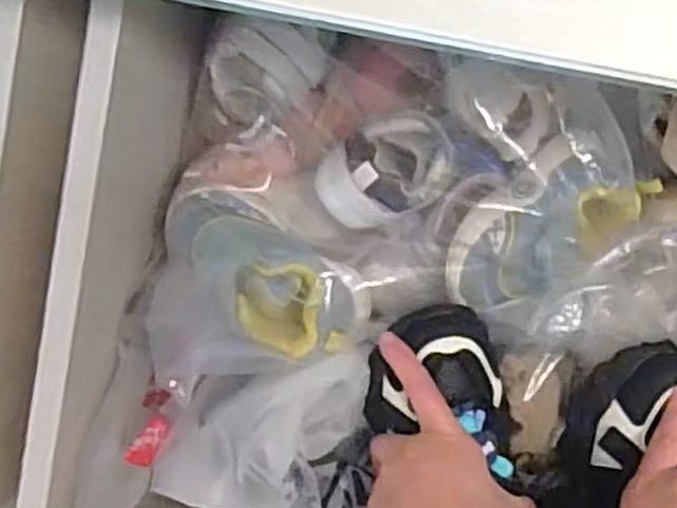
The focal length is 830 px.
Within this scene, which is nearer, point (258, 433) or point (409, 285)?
point (258, 433)

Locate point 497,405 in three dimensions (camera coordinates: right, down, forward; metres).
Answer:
(0.097, 0.091, 0.501)

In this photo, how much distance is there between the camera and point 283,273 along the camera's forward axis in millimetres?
498

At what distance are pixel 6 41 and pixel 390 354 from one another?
11.29 inches

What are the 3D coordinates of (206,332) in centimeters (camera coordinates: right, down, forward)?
(-8.3, 5.0, 53.9)

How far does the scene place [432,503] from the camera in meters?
0.424

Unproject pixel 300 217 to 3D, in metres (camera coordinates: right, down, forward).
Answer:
(-0.025, -0.025, 0.554)

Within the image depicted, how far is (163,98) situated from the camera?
1.861 ft

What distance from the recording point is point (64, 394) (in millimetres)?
520

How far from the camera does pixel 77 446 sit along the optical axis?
0.545m

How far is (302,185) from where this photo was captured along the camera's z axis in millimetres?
562

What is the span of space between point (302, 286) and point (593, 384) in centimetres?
18.8

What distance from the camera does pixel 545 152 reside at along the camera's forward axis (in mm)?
514

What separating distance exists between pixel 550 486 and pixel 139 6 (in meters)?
0.397

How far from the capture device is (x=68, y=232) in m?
0.501

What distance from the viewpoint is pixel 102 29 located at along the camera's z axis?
0.482m

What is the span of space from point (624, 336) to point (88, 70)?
350 mm

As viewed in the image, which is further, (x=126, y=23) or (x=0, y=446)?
(x=0, y=446)

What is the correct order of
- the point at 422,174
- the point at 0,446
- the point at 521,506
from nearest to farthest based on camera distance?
the point at 521,506
the point at 422,174
the point at 0,446

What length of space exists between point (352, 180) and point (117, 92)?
147mm

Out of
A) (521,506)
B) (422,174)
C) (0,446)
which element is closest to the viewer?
(521,506)

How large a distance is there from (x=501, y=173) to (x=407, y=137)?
7.0 centimetres
